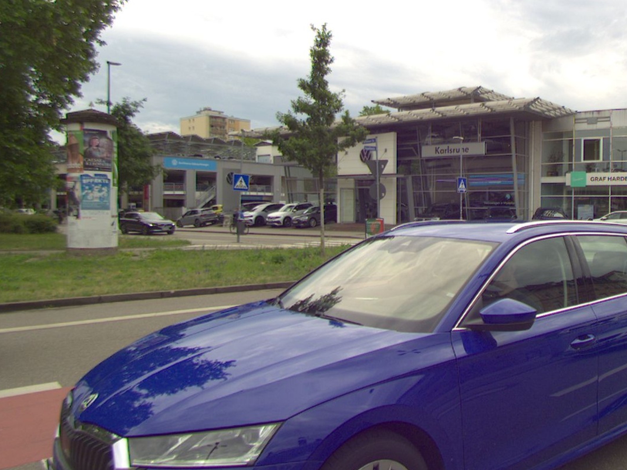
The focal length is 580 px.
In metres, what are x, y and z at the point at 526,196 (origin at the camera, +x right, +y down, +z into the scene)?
(13.82, -2.40, 36.11)

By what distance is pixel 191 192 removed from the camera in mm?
73018

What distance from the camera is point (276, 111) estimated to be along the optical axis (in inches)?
704

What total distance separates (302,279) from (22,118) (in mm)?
29008

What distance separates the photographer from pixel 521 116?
113 ft

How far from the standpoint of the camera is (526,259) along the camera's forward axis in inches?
134

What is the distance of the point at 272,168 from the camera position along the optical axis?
8144 cm

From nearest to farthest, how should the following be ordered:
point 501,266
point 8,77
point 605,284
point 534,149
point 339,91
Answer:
point 501,266 < point 605,284 < point 339,91 < point 8,77 < point 534,149

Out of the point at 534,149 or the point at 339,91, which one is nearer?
the point at 339,91

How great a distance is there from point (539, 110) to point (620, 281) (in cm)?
3170

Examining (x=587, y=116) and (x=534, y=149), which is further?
(x=534, y=149)

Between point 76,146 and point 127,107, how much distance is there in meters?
7.86

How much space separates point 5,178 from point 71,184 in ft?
25.2

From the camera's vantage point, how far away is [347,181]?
4236 centimetres

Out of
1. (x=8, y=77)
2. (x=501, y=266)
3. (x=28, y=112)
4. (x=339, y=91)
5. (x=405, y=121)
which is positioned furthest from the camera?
(x=405, y=121)

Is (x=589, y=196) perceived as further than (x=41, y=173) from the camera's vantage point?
Yes

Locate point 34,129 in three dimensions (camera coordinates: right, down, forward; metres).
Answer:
(-11.83, -4.41, 27.23)

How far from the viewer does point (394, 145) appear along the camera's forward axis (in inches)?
1536

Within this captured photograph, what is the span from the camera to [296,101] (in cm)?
1720

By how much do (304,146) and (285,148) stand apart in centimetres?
71

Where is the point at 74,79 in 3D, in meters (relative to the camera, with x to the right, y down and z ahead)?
(-10.28, -6.59, 27.25)

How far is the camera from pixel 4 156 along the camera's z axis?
83.8ft

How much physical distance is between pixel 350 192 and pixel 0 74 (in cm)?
2290
